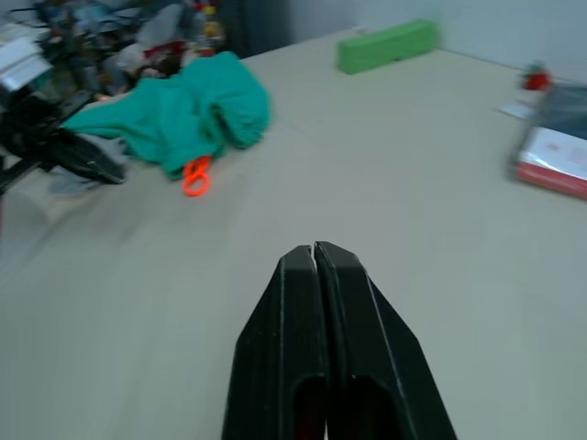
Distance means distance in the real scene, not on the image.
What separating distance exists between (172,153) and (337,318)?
421 millimetres

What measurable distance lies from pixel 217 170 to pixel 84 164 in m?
0.151

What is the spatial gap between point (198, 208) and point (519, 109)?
1.352ft

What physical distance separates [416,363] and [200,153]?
0.430 meters

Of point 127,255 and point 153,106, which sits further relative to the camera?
point 153,106

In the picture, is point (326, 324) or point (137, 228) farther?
point (137, 228)

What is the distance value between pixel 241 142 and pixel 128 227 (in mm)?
184

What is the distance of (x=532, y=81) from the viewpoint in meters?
0.480

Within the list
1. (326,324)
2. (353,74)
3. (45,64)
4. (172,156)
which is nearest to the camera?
(326,324)

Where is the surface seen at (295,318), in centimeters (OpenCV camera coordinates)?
(0.1, 1.8, 6.4)

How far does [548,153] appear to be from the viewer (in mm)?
338

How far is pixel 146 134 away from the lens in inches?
18.94

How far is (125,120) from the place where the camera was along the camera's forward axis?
507mm

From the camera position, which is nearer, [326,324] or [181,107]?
[326,324]

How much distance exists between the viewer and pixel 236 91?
569 mm

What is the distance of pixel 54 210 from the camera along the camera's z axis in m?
0.447

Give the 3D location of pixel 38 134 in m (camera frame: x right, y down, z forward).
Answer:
(-0.231, -0.076, 0.319)

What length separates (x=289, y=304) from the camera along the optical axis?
6.7cm

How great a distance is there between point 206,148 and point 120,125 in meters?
0.137

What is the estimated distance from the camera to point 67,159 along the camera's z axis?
35.2 cm

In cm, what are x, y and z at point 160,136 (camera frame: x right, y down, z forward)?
(-17.5, -10.8, 46.9)

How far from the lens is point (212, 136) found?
484 millimetres

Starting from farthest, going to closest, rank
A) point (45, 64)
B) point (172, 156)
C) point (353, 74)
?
point (353, 74), point (172, 156), point (45, 64)
